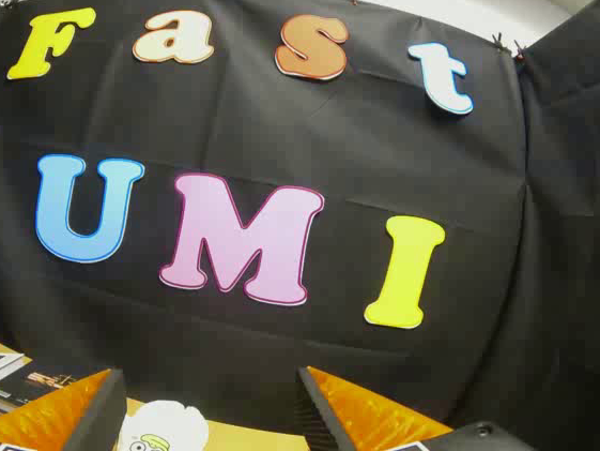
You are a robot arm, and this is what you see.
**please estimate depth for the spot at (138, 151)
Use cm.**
approx. 83.0 cm

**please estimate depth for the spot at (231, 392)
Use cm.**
approx. 81.1 cm

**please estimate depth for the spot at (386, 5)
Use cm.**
approx. 91.7 cm

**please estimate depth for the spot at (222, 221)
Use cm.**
approx. 83.7 cm

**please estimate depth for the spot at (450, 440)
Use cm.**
approx. 7.3 cm

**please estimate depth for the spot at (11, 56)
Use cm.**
approx. 79.4 cm

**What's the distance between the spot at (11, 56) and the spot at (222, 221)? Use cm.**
approx. 106.9 cm

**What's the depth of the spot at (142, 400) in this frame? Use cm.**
approx. 78.3 cm

